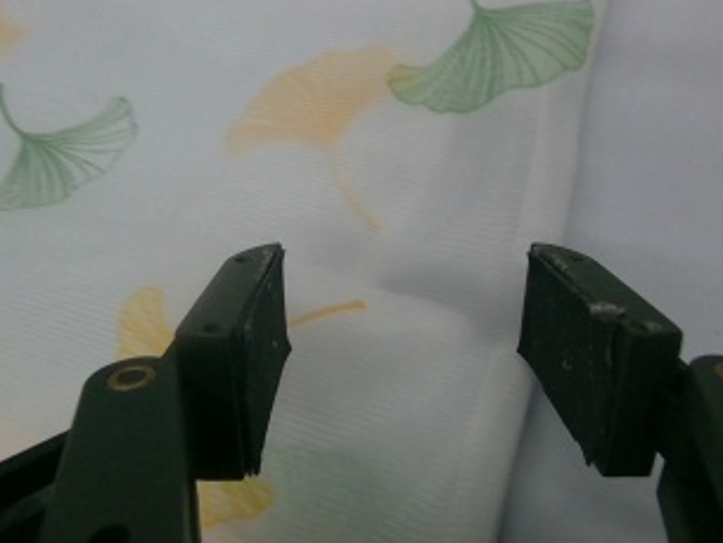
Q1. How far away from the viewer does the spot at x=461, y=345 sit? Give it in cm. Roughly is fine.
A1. The depth is 10 centimeters.

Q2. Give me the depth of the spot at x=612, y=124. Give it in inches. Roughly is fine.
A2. The camera is 5 inches from the spot at x=612, y=124.

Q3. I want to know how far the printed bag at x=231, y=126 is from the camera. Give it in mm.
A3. About 146 millimeters from the camera.

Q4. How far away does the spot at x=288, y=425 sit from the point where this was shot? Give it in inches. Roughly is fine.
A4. It's about 5 inches away.

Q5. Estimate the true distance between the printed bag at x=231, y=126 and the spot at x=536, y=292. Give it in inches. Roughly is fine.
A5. That's roughly 4 inches.

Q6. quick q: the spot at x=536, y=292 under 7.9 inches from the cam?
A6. yes

